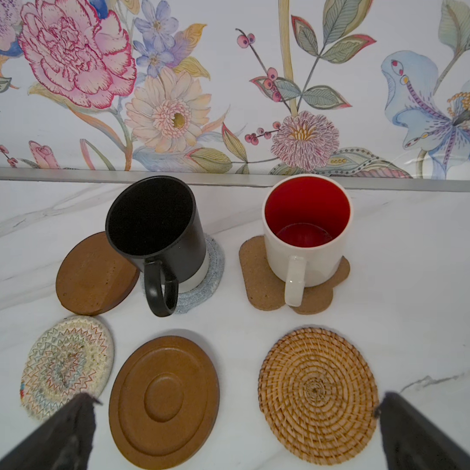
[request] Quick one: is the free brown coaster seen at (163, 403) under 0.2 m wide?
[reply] Yep
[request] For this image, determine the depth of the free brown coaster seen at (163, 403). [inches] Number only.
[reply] 11.0
